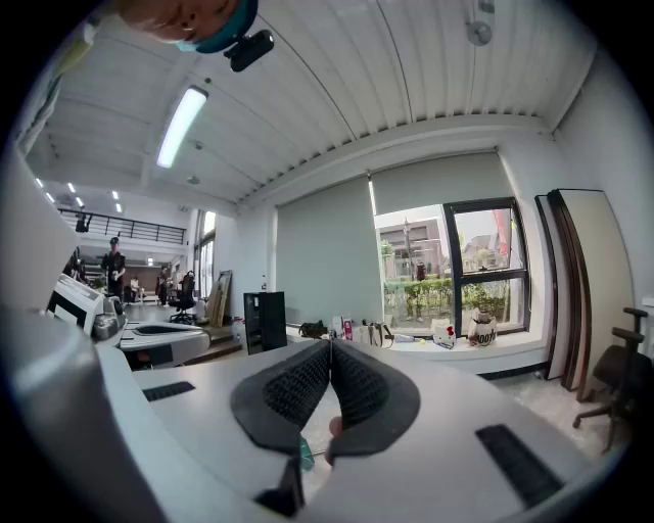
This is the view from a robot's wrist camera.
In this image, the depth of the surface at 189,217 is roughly 4034mm.
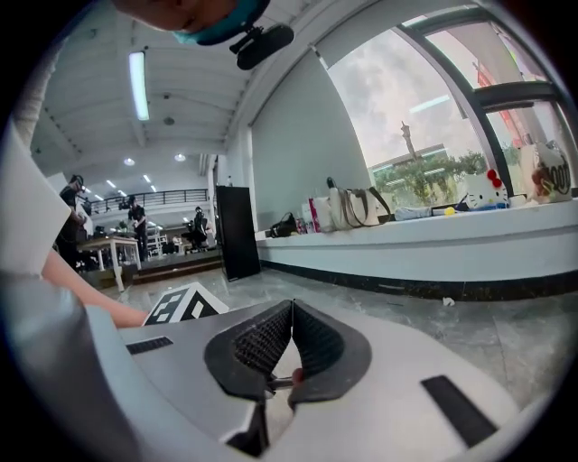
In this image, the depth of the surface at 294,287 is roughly 1029mm.
